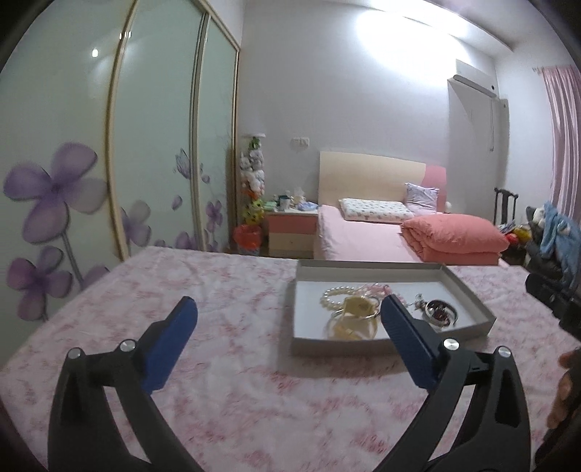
Given pixel x=193, y=205 and pixel x=335, y=68, the farther one from the lens is pixel x=335, y=68.
In the real scene, pixel x=476, y=213 and pixel x=270, y=208 are separated by 2.6 m, point to point.
Along the camera's viewing axis, pixel x=476, y=213 is 2.1 m out.
From the lens, pixel x=238, y=403 is about 0.2 m away.
Pixel x=270, y=208 lies at roughly 2.1 m from the camera.
